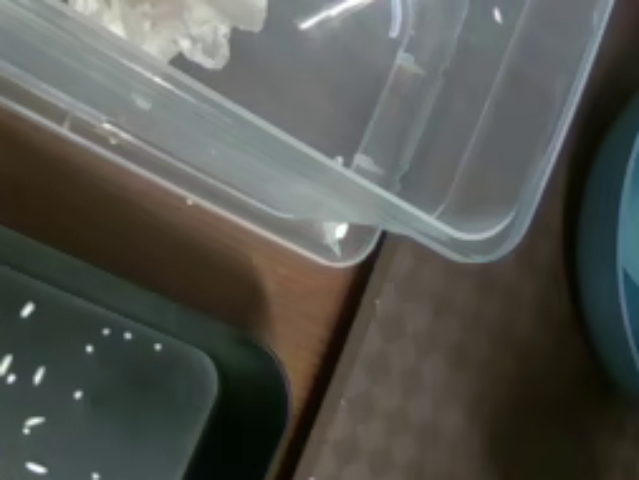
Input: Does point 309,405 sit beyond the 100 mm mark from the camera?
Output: yes
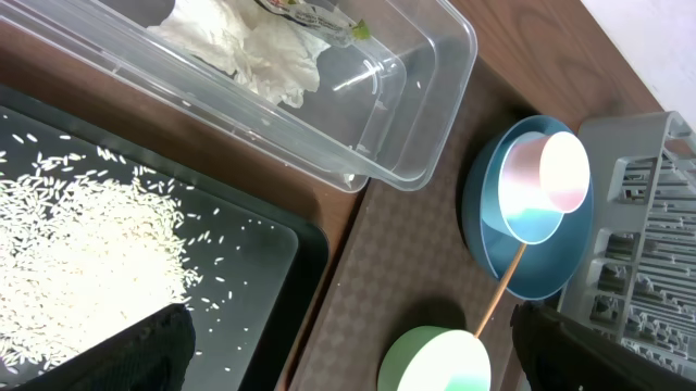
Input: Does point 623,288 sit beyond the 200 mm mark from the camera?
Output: yes
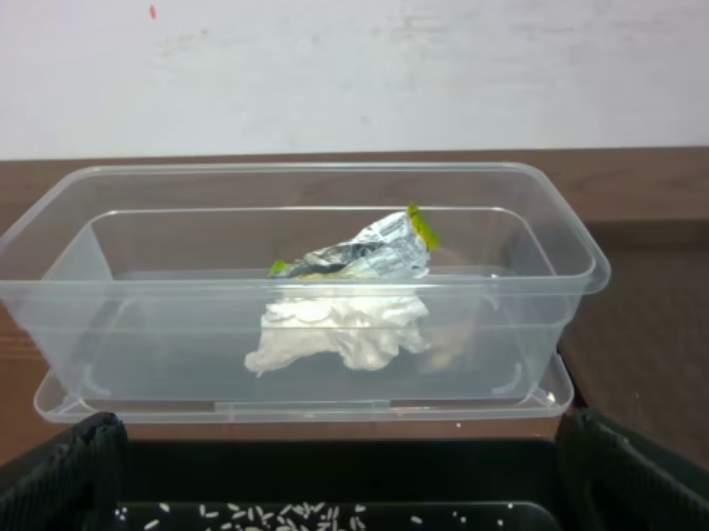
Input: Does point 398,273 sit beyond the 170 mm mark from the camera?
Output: yes
